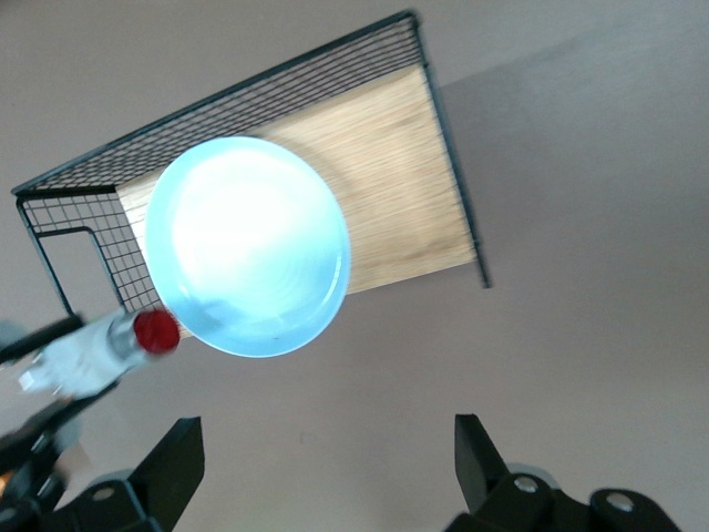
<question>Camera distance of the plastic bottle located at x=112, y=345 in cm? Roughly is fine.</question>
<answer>roughly 31cm</answer>
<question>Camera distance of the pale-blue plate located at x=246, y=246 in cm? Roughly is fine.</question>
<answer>roughly 37cm</answer>
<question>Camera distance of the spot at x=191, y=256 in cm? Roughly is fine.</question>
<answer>roughly 38cm</answer>
